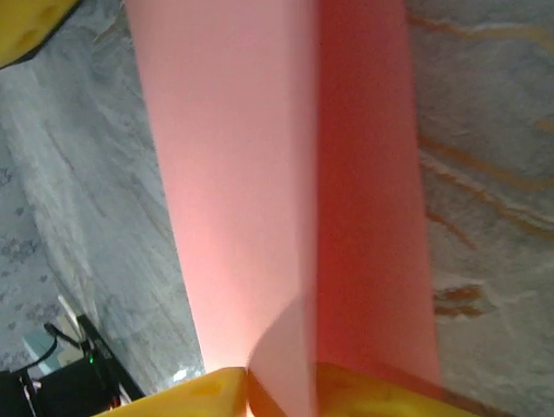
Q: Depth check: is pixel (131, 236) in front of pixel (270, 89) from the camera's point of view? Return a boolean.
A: False
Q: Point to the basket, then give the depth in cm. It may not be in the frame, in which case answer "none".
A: none
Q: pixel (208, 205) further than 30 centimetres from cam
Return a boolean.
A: False
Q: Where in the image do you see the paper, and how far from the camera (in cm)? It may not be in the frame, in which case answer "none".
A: (238, 147), 10.9 centimetres
